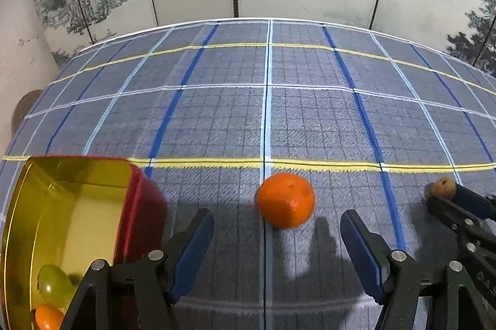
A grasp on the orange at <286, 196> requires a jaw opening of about 36 millimetres.
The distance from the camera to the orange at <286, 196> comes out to 127 millimetres.
